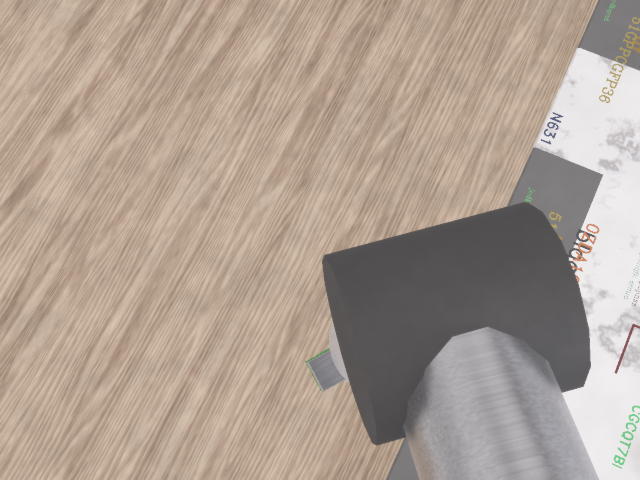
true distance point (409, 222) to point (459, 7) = 1.7 ft
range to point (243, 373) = 6.0 ft
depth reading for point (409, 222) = 6.3 ft
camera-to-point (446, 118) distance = 6.6 ft
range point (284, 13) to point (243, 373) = 2.6 ft
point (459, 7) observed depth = 6.9 ft
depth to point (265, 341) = 6.0 ft
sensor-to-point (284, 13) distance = 6.9 ft
